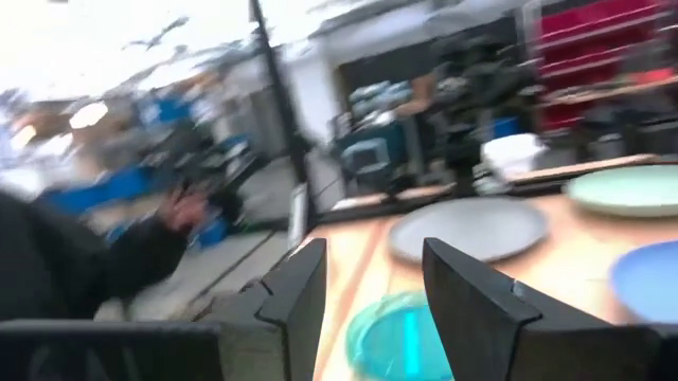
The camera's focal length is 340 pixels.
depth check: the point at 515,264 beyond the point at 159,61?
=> no
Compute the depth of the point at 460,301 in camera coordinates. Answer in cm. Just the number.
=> 7.9
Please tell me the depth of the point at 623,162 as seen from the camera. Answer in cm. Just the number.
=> 74.1
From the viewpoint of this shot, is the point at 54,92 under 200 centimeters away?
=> no
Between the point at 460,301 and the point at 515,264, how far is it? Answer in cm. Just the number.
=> 45.2
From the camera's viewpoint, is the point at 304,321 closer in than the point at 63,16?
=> yes
